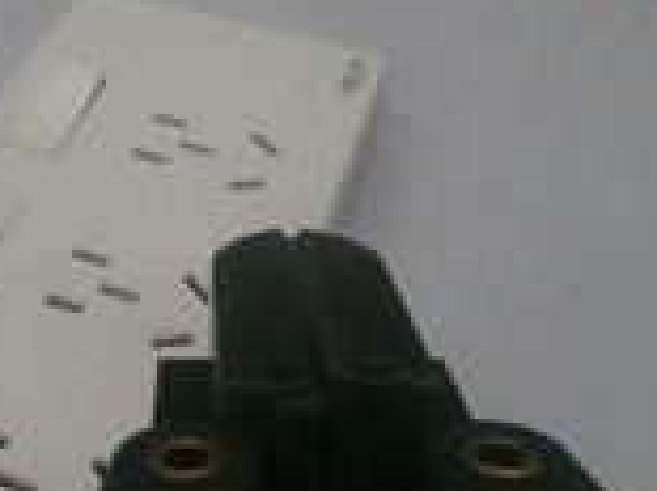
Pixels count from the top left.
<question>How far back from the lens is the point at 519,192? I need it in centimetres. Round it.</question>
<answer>The depth is 26 centimetres.</answer>
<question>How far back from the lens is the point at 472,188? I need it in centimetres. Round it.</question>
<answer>The depth is 25 centimetres.</answer>
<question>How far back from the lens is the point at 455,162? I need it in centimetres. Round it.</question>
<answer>The depth is 26 centimetres.</answer>
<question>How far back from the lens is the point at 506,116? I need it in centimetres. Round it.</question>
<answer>The depth is 28 centimetres.</answer>
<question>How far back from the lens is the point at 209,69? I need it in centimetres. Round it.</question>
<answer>The depth is 23 centimetres.</answer>
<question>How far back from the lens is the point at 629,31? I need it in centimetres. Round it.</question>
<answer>The depth is 31 centimetres.</answer>
